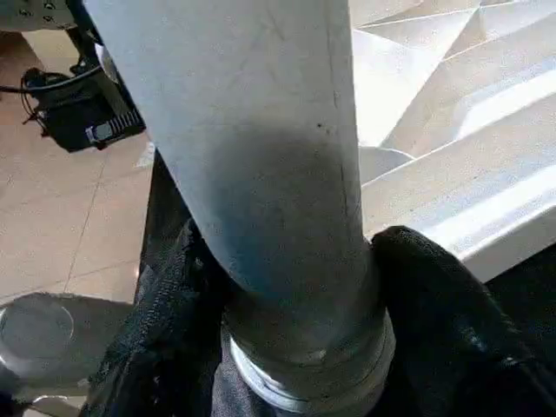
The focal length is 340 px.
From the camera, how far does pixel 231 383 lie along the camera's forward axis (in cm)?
14.5

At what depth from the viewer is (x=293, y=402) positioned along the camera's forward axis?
0.10m

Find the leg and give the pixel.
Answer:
(253, 156)

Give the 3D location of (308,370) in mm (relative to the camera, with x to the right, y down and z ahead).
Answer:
(9, 46, 97)

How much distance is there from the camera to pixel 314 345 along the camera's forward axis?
93 mm

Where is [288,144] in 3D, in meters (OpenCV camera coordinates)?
(0.002, -0.012, 0.062)

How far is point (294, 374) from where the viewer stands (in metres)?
0.10

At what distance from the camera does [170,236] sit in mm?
212

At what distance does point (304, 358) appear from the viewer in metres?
0.10

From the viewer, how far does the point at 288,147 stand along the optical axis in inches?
2.47

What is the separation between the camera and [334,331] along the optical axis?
9.2 cm
